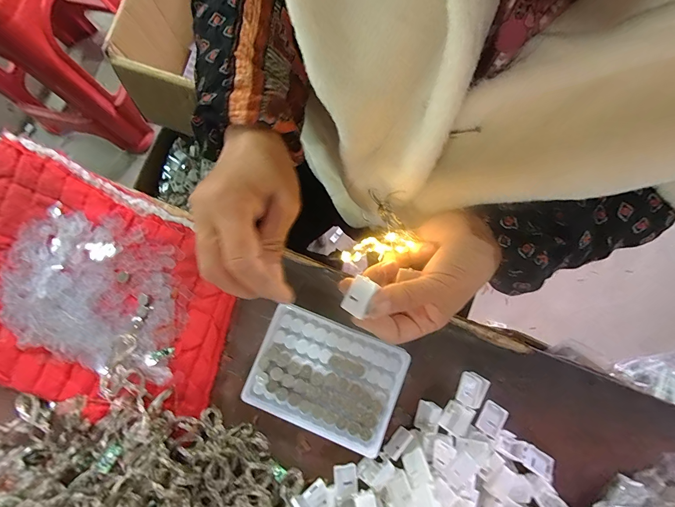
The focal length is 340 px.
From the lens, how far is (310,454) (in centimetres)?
32.1

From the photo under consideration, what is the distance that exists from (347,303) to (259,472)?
7.32 inches

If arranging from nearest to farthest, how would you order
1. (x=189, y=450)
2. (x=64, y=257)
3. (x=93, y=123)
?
(x=189, y=450) < (x=64, y=257) < (x=93, y=123)

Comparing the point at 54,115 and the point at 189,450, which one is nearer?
the point at 189,450

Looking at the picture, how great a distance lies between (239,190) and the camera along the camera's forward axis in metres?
0.214

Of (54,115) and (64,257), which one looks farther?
(54,115)

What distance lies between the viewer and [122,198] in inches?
13.75

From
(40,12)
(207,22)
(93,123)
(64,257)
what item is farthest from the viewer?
(93,123)

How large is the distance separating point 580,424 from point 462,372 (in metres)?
0.116

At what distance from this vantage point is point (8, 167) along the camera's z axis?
1.172ft

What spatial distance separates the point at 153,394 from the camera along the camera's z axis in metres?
0.323

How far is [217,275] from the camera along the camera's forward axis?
8.70 inches

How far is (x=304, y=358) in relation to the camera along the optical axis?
12.27 inches

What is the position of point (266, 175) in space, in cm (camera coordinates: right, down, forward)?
(-4.8, -5.3, 22.9)

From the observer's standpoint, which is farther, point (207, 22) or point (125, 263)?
point (125, 263)

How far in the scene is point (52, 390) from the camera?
12.95 inches

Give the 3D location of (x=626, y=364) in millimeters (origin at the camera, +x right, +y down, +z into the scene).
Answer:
(790, 304, 929)

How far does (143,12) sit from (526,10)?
76.3cm

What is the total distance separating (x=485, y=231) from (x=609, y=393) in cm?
21.8

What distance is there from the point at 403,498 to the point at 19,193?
472 millimetres

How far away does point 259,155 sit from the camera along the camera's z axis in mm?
233

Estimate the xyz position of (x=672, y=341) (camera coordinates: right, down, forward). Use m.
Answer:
(0.990, 0.260, 1.003)

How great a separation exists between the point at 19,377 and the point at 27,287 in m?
0.087
